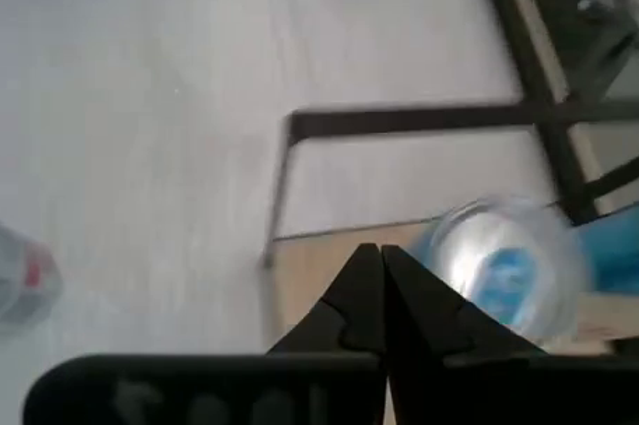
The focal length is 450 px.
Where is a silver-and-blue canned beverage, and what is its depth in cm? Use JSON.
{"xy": [501, 249], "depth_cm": 14.8}
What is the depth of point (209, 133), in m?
0.34
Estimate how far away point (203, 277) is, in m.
0.30
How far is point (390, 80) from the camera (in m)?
0.39
